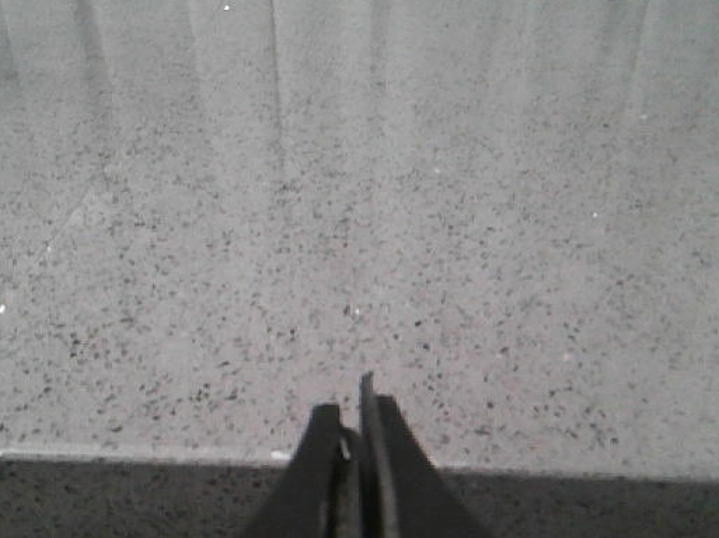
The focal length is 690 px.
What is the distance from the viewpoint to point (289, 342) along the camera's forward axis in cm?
21.3

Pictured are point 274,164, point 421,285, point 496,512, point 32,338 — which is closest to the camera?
point 496,512

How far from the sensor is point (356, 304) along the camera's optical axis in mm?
229

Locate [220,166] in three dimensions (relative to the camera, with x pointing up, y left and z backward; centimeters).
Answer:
(4.7, 6.3, -31.1)

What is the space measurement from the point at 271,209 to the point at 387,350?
0.315 feet

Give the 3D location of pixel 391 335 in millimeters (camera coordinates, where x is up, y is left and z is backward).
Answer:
(-21, -10, -217)

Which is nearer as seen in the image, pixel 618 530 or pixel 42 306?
pixel 618 530

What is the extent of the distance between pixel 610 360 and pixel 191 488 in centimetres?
12.6

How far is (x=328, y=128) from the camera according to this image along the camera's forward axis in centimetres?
34.6

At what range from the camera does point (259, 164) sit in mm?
313

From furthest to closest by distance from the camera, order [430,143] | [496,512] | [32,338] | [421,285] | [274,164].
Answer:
[430,143] → [274,164] → [421,285] → [32,338] → [496,512]

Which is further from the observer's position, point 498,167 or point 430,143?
point 430,143

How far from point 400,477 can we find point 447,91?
332mm

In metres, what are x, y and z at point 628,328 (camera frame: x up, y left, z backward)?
(-0.019, -0.085, -0.221)

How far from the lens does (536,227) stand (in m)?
0.271

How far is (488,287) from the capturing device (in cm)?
23.8

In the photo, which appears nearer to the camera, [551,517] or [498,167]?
[551,517]

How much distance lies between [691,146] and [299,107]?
0.640 feet

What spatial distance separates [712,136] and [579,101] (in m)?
0.069

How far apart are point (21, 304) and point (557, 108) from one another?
279 millimetres

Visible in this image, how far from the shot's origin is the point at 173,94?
381 mm

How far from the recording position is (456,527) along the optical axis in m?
0.077

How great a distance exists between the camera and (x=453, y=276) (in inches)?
9.55
